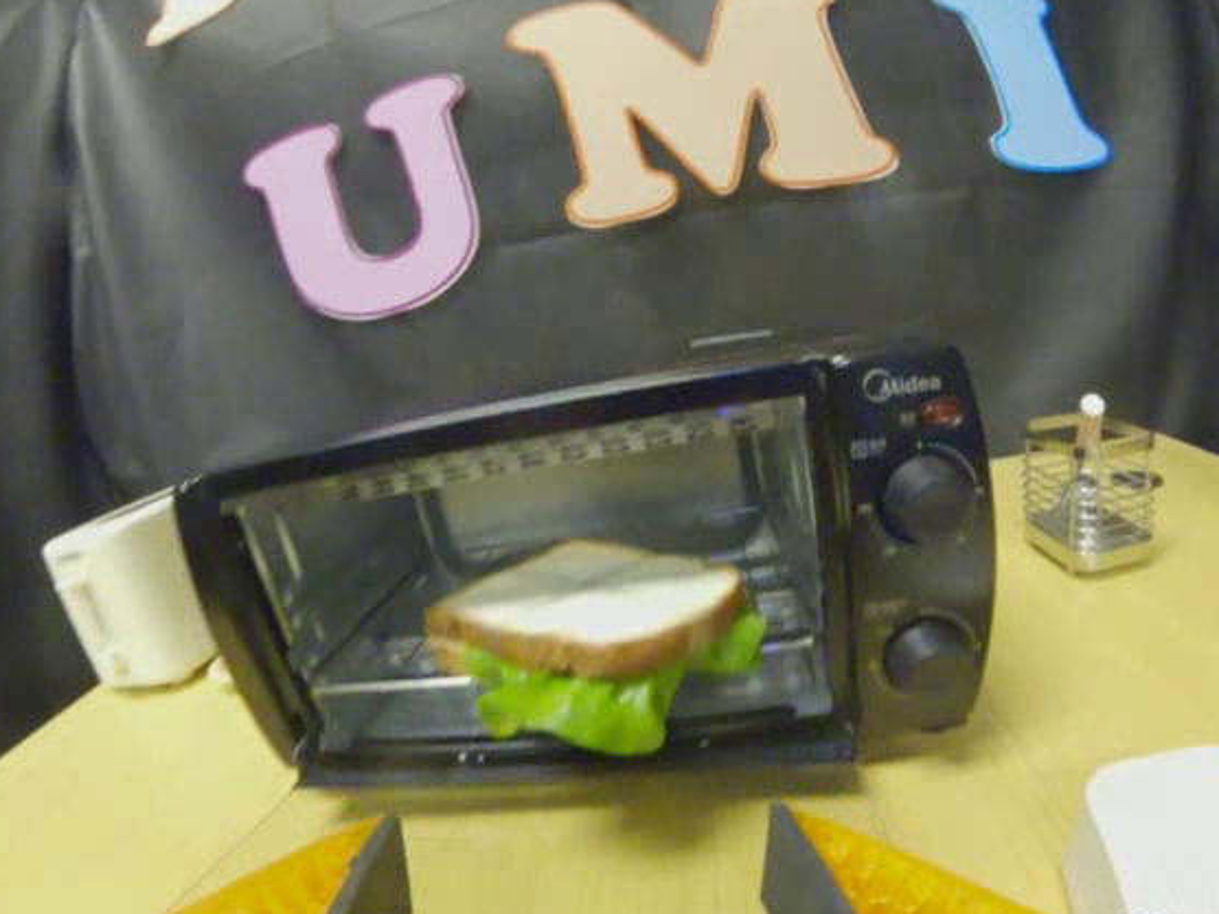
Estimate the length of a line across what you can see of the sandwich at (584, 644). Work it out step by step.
True span ≈ 13.9 cm
Edges: (427, 620), (750, 670)
Span in the image = √((750 - 427)² + (670 - 620)²) = 327 px
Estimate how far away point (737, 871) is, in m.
0.252
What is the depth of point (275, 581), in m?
0.316
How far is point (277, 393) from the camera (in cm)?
81.0
